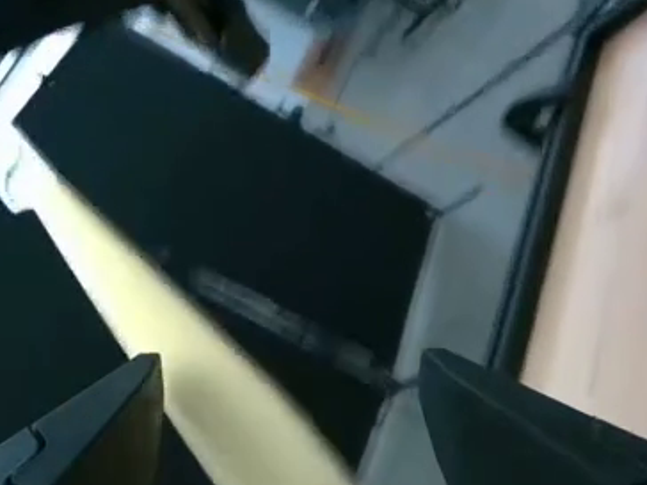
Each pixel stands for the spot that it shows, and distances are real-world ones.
Q1. Any idea how far the spot at pixel (468, 114) is from the spot at pixel (381, 215)? Round it.
A1. 0.8 meters.

Q2. Of the spot at pixel (171, 55) and the spot at pixel (468, 114), which is a longer way from the camera?
A2. The spot at pixel (468, 114).

Q3. What depth would a depth sensor at the camera report for the spot at pixel (443, 36)? Round it.
A3. 3.8 meters.

Q4. How far from the camera would you say the spot at pixel (137, 48) is? Round it.
A4. 2.2 meters.

Q5. distance from the spot at pixel (167, 144) to the spot at pixel (171, 55)? Round it.
A5. 0.4 meters.

